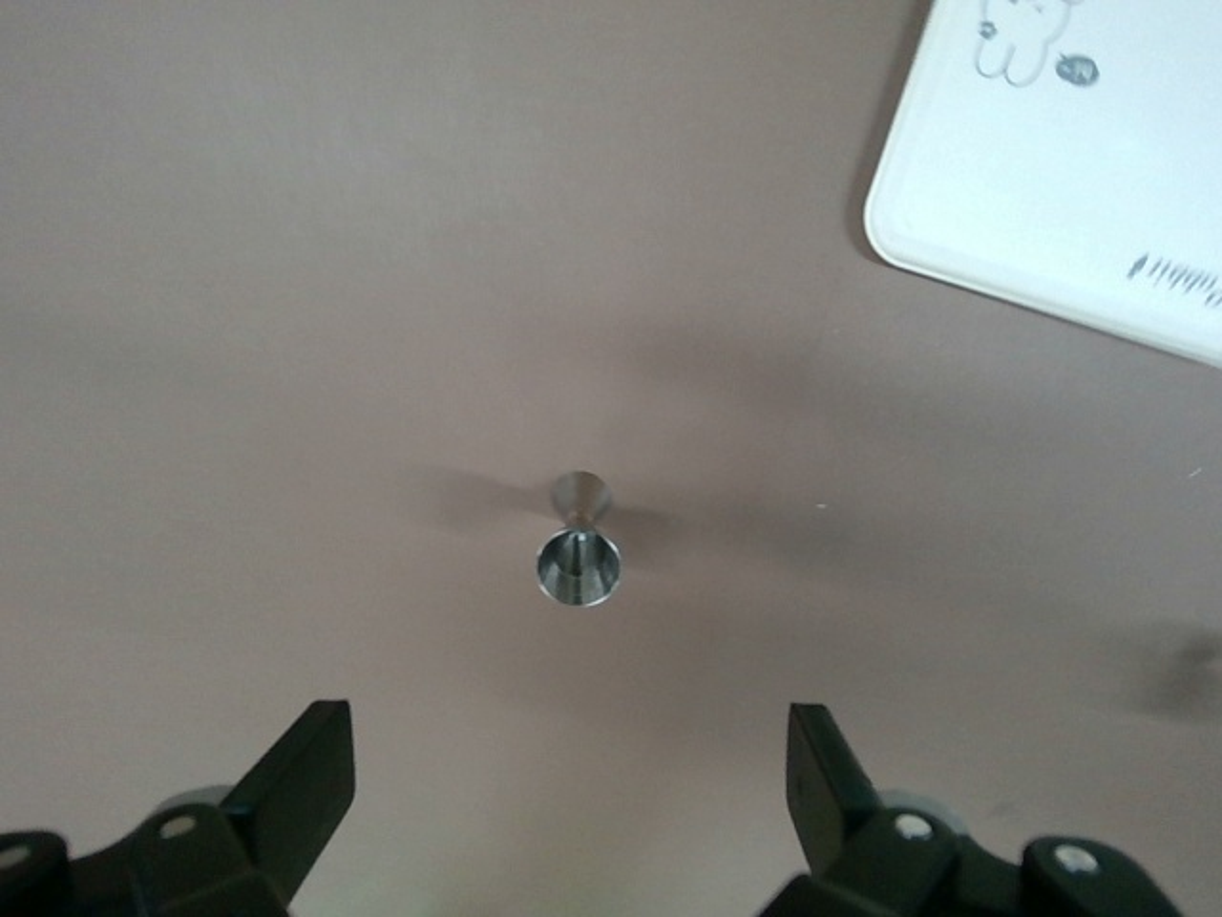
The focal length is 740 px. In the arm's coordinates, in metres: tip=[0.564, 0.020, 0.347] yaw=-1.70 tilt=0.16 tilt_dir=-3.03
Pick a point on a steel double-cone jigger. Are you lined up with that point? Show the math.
Steel double-cone jigger: pixel (579, 558)
Going straight down, the gripper lands at: (581, 434)
Offset right in the image ≈ -0.001 m
Offset up in the image ≈ -0.051 m
Image right, in the arm's axes = (cos(yaw), sin(yaw)) = (cos(-1.70), sin(-1.70)) = (-0.129, -0.992)
Image up, in the arm's axes = (-sin(yaw), cos(yaw)) = (0.992, -0.129)
Move = offset right × image right + offset up × image up = -0.001 × (-0.129, -0.992) + (-0.051) × (0.992, -0.129) = (-0.050, 0.008) m
Goal = tip + move = (0.564, 0.020) + (-0.050, 0.008) = (0.514, 0.028) m
Length of the move = √((-0.050)² + 0.008²) = 0.051 m
Lined up (within 0.02 m)? 0.051 ≥ 0.02, so no
